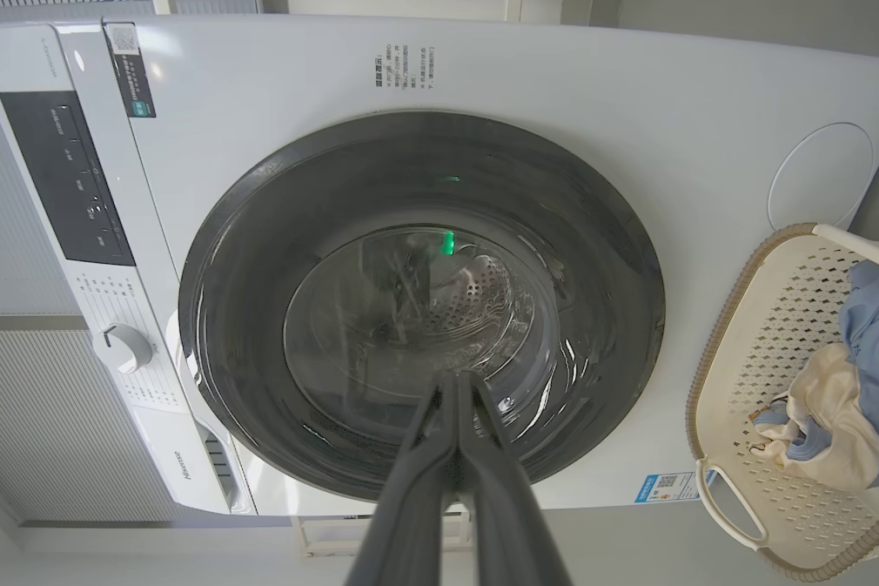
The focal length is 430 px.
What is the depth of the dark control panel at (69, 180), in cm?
34.8
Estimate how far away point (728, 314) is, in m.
0.459
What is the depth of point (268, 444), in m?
0.478
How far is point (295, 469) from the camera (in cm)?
50.2
